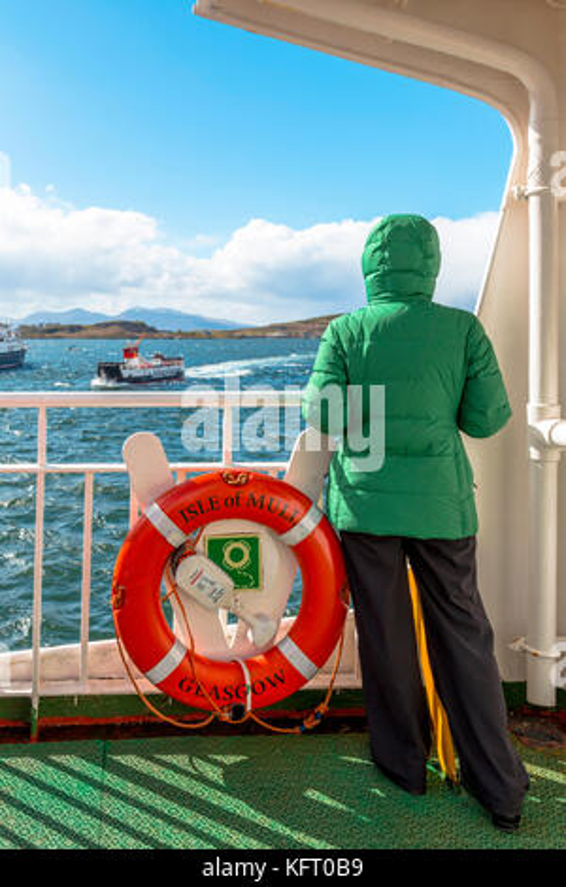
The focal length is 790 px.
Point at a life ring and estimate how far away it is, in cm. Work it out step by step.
Location: (174, 533)
Endpoints: (176, 699), (283, 482)
Size in the image = sqrt((283 - 176)^2 + (699 - 482)^2) = 242 px
True size: about 72.5 cm
Distance = focal length * true size / size in the image = 790 * 72.5 / 242 = 236.7 cm
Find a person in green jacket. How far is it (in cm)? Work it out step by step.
Location: (417, 510)
Endpoints: (383, 221), (502, 827)
Size in the image = sqrt((502 - 383)^2 + (827 - 221)^2) = 618 px
True size: about 169.6 cm
Distance = focal length * true size / size in the image = 790 * 169.6 / 618 = 216.8 cm
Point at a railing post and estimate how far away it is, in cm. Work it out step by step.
Location: (38, 569)
Endpoints: (34, 738), (42, 406)
Size in the image = sqrt((42 - 34)^2 + (738 - 406)^2) = 332 px
True size: about 107.5 cm
Distance = focal length * true size / size in the image = 790 * 107.5 / 332 = 255.8 cm
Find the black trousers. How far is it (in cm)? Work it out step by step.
Location: (446, 661)
Endpoints: (385, 536), (495, 812)
Size in the image = sqrt((495 - 385)^2 + (812 - 536)^2) = 297 px
True size: about 82.4 cm
Distance = focal length * true size / size in the image = 790 * 82.4 / 297 = 219.2 cm
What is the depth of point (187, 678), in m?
2.323
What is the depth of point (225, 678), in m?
2.352
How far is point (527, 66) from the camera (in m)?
2.499
